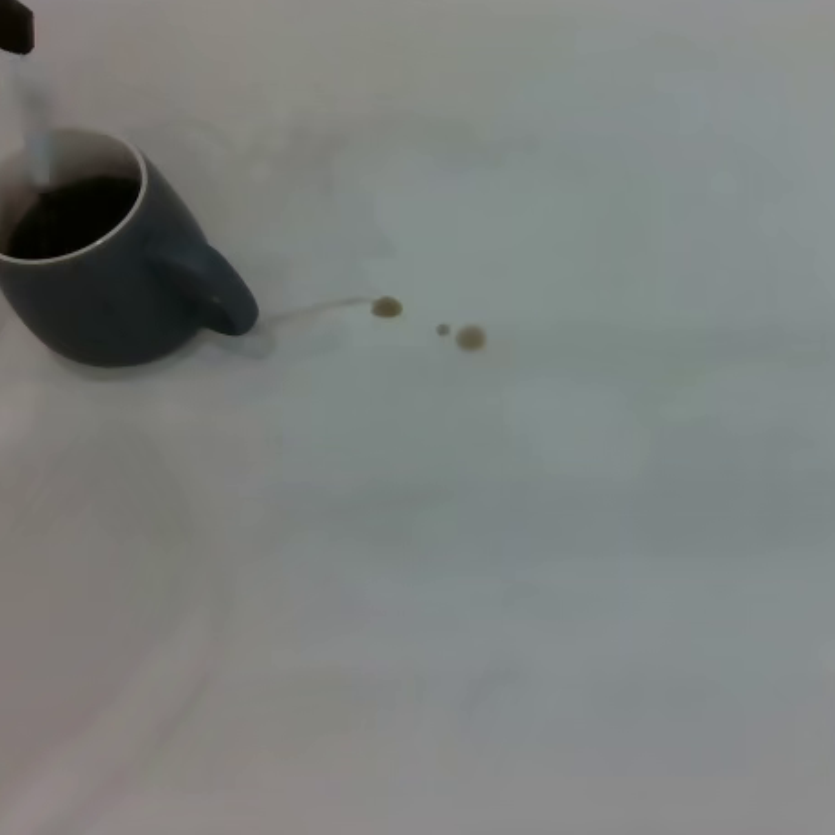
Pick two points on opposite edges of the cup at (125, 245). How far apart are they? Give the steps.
True size: about 9.2 cm
Endpoints: (26, 322), (181, 203)
Size in the image = sqrt((181 - 26)^2 + (322 - 203)^2) = 195 px
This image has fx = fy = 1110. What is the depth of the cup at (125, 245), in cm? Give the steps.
Distance = focal length * true size / size in the image = 1110 * 9.2 / 195 = 52.4 cm
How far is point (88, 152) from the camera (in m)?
0.519
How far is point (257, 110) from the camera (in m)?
0.649
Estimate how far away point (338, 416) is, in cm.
54.5
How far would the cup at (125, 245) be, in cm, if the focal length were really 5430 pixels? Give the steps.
Distance = focal length * true size / size in the image = 5430 * 9.2 / 195 = 256.2 cm
